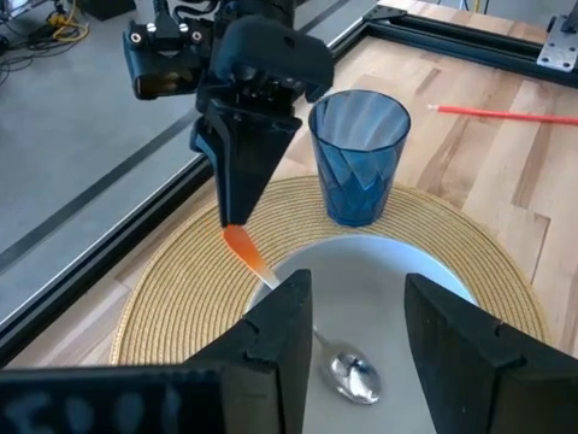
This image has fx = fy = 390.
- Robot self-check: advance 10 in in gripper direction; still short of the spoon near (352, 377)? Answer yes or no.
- No
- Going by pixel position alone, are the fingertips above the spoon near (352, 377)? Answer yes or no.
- Yes
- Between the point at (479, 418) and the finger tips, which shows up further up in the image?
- The finger tips
